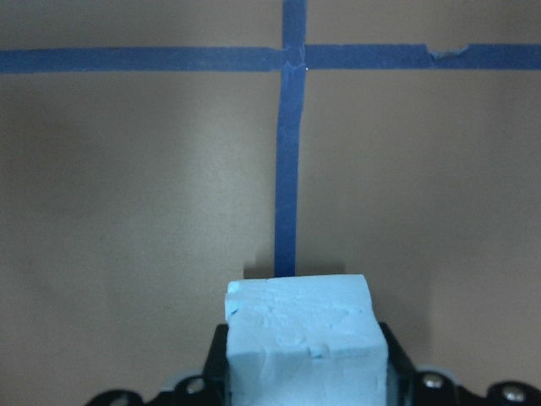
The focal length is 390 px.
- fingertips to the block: 25 mm
